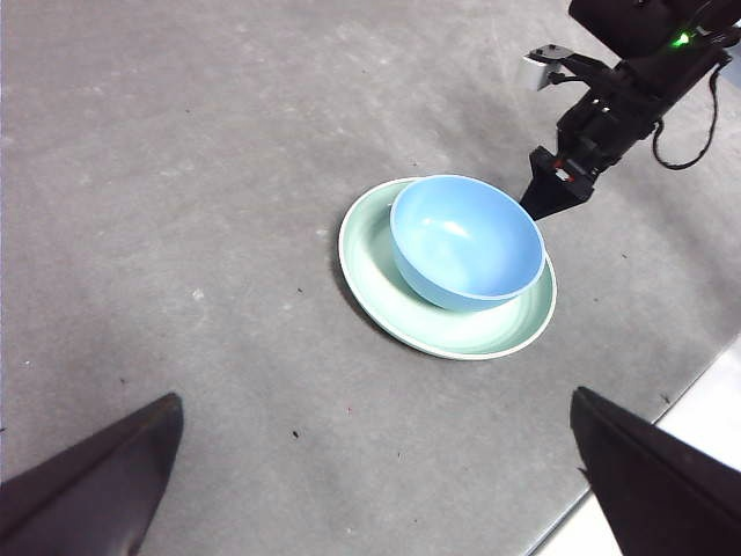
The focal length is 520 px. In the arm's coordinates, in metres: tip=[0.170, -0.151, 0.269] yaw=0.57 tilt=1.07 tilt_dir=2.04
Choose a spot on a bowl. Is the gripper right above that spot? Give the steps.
Bowl: pixel (466, 240)
Going straight down, the gripper lands: below the image
Gap right in the image: about 0.127 m
Gap up in the image: about 0.296 m
Image right, in the arm's axes = (cos(yaw), sin(yaw)) = (cos(0.57), sin(0.57)) = (0.842, 0.540)
Image up, in the arm's axes = (-sin(yaw), cos(yaw)) = (-0.540, 0.842)
Move = gap right * image right + gap up * image up = 0.127 * (0.842, 0.540) + 0.296 * (-0.540, 0.842) = (-0.053, 0.318) m
New position = tip + move = (0.170, -0.151) + (-0.053, 0.318) = (0.117, 0.167) m
Length of the move = sqrt((-0.053)^2 + 0.318^2) = 0.322 m
Lined up (within 0.02 m)? 0.322 >= 0.02, so no
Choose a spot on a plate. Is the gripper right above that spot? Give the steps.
Plate: pixel (376, 272)
Going straight down, the gripper lands: below the image
Gap right in the image: about 0.041 m
Gap up in the image: about 0.247 m
Image right, in the arm's axes = (cos(yaw), sin(yaw)) = (cos(0.57), sin(0.57)) = (0.842, 0.540)
Image up, in the arm's axes = (-sin(yaw), cos(yaw)) = (-0.540, 0.842)
Move = gap right * image right + gap up * image up = 0.041 * (0.842, 0.540) + 0.247 * (-0.540, 0.842) = (-0.099, 0.230) m
New position = tip + move = (0.170, -0.151) + (-0.099, 0.230) = (0.071, 0.079) m
Length of the move = sqrt((-0.099)^2 + 0.230^2) = 0.250 m
Lined up (within 0.02 m)? 0.250 >= 0.02, so no
